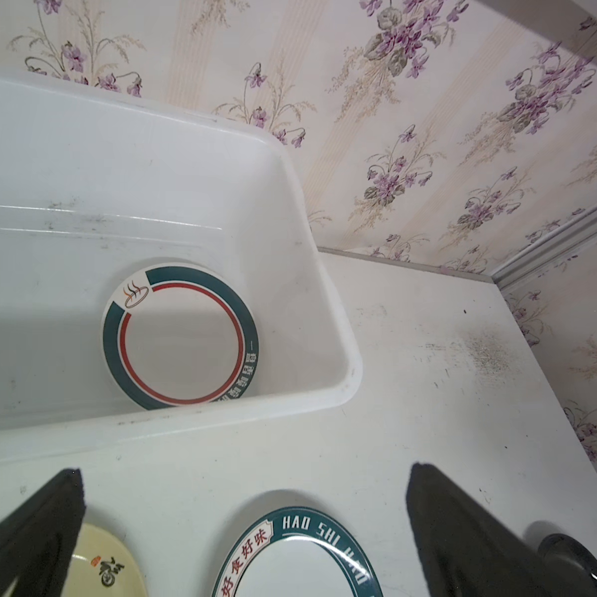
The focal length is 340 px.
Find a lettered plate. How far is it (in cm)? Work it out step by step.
Location: (180, 339)
Opposite edges: (103, 341), (254, 326)
Size in the image = sqrt((254 - 103)^2 + (341 - 326)^2) = 152 px
Actual size ≈ 17.1 cm
Distance from the camera = focal length * actual size / size in the image = 340 * 17.1 / 152 = 38.3 cm
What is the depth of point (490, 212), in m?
0.61
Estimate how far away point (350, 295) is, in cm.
54.2
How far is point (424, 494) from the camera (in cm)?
8.8
